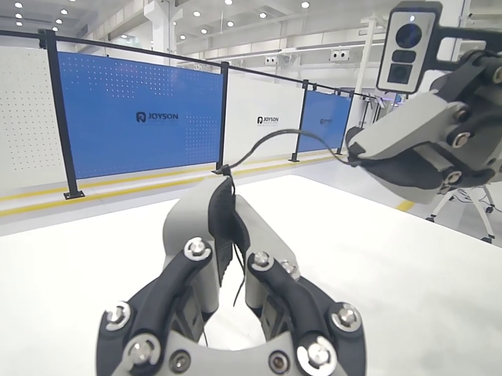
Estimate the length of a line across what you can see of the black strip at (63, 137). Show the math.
Physical size ≈ 115.4 cm
Edges: (45, 33), (74, 198)
Apparent size = √((74 − 45)² + (198 − 33)²) = 168 px
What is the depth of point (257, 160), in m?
3.317
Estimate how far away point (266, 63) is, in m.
5.279
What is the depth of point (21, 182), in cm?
168.9
